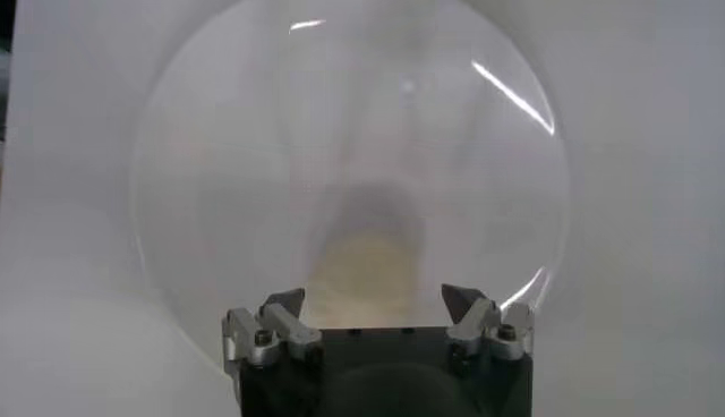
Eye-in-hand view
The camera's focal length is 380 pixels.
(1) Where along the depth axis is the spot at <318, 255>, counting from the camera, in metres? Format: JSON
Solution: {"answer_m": 0.286}
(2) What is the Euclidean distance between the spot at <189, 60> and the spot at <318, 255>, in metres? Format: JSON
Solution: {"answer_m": 0.167}
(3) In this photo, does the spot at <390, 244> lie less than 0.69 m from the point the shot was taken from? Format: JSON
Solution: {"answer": true}
